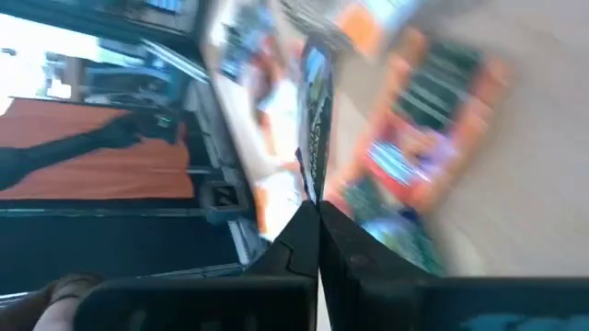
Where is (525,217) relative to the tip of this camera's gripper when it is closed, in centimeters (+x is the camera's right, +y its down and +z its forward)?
(9.7, 0.5, 2.8)

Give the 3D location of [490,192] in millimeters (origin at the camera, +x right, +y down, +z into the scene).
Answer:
(100, 13, 150)

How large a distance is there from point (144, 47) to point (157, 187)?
191.0 centimetres

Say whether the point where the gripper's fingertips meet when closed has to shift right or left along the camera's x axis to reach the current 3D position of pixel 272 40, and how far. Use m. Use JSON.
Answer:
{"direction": "left", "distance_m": 0.035}

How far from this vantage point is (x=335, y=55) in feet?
0.849

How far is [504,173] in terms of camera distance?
14.5cm

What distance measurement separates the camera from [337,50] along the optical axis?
25.4cm

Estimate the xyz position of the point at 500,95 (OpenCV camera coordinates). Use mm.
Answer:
(103, -35, 147)

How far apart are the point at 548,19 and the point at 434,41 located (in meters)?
0.054

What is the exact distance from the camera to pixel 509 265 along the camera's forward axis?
14.1cm

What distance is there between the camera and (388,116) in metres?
0.197

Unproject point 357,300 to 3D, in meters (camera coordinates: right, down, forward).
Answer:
(0.013, 0.028, 0.062)

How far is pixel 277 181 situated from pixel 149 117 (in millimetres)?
569

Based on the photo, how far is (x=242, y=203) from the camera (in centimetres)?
37.6

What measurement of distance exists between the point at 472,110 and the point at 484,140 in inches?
0.65

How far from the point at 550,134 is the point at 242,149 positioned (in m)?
0.354

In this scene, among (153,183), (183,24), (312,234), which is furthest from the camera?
(153,183)

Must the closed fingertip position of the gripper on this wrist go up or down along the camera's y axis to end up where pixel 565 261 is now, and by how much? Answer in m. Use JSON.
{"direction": "down", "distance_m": 0.022}

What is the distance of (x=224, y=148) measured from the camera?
1.622 ft

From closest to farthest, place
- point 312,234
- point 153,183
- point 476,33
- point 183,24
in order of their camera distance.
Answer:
point 312,234
point 476,33
point 183,24
point 153,183

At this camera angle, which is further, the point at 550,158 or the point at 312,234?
the point at 550,158

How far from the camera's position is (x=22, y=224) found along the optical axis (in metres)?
1.772

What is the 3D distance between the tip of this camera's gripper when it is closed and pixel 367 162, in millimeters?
113

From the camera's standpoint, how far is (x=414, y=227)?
0.180 meters

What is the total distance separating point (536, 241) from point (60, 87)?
73.11 inches

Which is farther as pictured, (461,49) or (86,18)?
(86,18)
